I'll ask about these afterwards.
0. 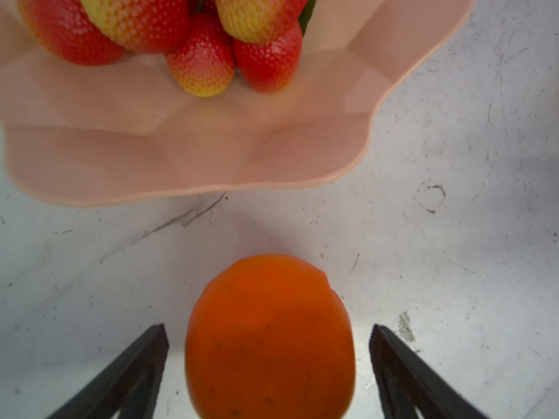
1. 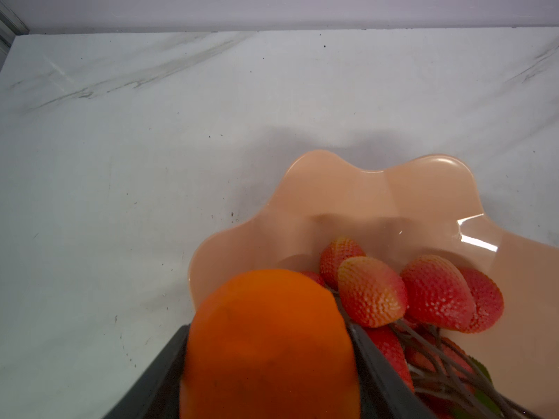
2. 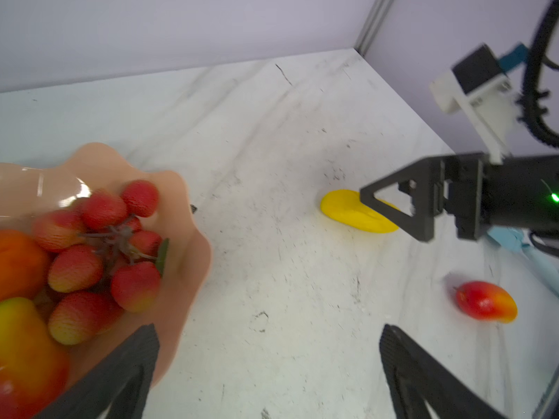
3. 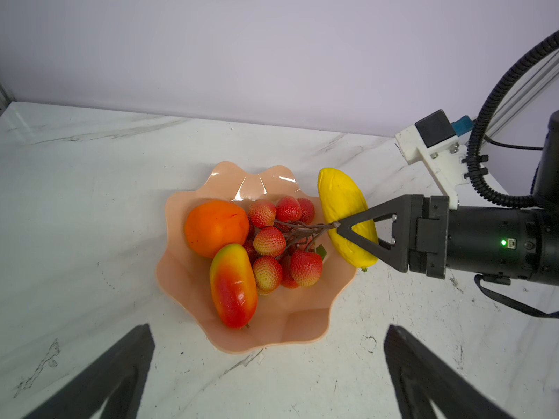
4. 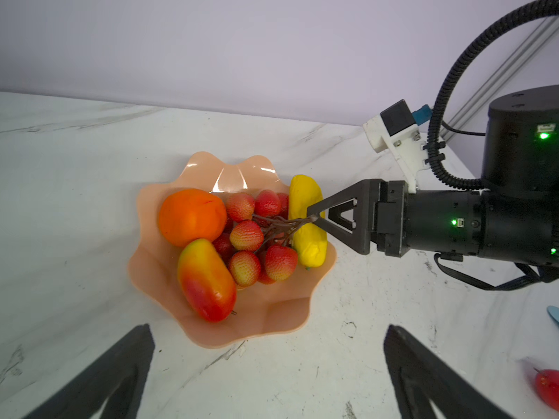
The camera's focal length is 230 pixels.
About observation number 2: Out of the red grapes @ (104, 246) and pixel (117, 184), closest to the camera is the red grapes @ (104, 246).
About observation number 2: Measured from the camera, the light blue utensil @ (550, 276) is 41.4 centimetres away.
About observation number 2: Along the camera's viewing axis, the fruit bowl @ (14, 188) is 23.1 centimetres out.
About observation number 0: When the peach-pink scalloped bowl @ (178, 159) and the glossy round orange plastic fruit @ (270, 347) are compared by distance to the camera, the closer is the glossy round orange plastic fruit.
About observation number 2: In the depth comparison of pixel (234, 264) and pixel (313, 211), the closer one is pixel (234, 264).
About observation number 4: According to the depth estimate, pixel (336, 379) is 29.3 centimetres from the camera.
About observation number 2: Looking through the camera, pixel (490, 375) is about 32.2 centimetres away.
